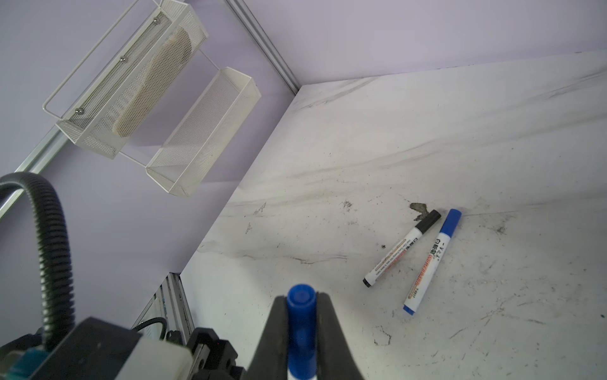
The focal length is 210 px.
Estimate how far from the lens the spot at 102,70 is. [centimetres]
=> 47.0
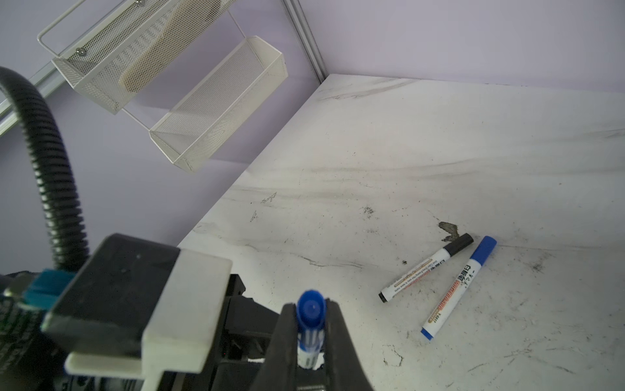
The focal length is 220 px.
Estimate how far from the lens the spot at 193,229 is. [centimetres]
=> 62.6
